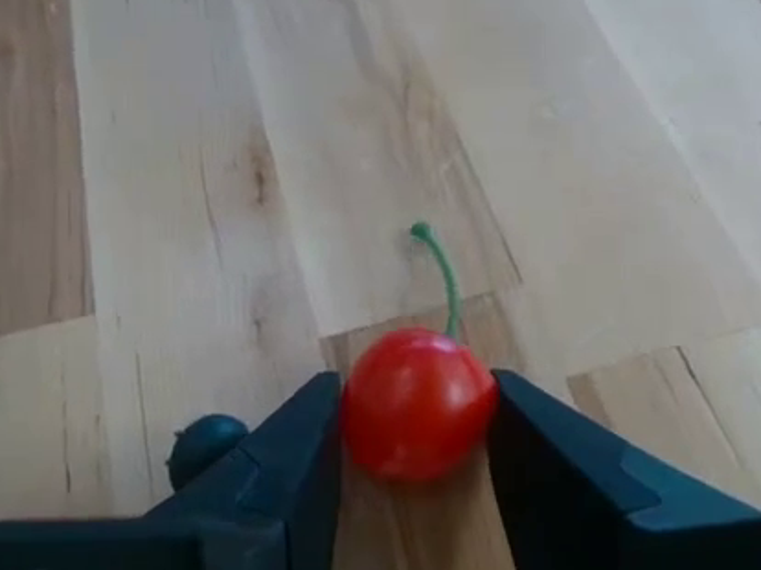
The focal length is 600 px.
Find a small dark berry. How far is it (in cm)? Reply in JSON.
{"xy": [203, 445], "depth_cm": 10.2}
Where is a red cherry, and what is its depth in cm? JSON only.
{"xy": [420, 405], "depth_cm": 9.3}
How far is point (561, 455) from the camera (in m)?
0.072
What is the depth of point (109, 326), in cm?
12.4
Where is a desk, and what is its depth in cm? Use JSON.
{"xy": [647, 182], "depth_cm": 13.4}
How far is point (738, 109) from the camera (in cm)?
14.2
